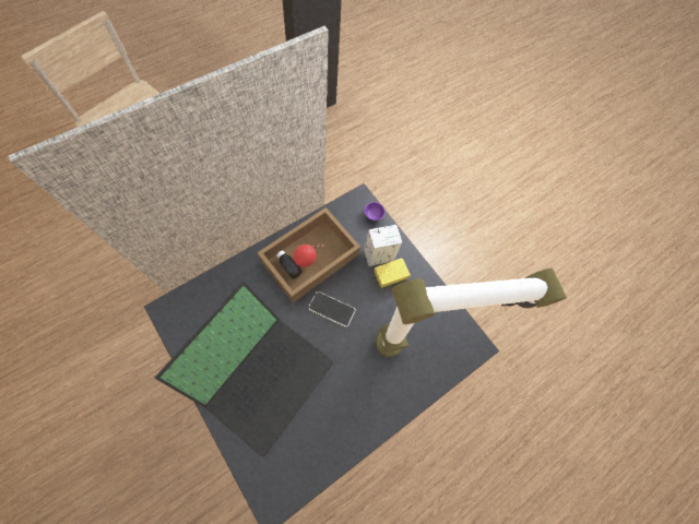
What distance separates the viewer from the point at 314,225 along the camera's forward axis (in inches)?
57.27

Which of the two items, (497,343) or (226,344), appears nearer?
(226,344)

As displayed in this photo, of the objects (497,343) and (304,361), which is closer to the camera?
(304,361)

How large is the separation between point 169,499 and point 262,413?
41.66 inches

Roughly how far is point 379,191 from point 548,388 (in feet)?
4.993

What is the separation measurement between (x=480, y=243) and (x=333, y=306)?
142.9 centimetres

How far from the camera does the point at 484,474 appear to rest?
196.3cm

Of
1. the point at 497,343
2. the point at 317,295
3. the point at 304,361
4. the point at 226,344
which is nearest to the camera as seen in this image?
the point at 226,344

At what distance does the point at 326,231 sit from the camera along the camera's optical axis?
1478mm

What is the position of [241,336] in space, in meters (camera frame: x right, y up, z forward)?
(-0.340, -0.237, 1.234)

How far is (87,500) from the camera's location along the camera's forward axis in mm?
1805

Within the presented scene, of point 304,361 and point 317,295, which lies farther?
point 317,295

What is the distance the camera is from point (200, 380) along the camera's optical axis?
1.167 meters

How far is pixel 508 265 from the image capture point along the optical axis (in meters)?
2.415

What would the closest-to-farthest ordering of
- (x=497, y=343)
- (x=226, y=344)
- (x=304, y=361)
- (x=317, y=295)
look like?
(x=226, y=344) < (x=304, y=361) < (x=317, y=295) < (x=497, y=343)

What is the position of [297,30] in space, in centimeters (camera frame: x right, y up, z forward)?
(-28.0, 125.3, 210.4)

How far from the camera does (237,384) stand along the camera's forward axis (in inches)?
48.82

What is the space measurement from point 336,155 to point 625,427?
2.313 meters

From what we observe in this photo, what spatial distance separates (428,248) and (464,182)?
570mm

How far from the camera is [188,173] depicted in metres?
1.369

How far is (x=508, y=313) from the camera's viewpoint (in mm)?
2295

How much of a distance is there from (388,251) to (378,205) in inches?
9.99

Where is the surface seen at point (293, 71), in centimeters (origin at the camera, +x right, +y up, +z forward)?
(-18.5, 62.5, 127.9)
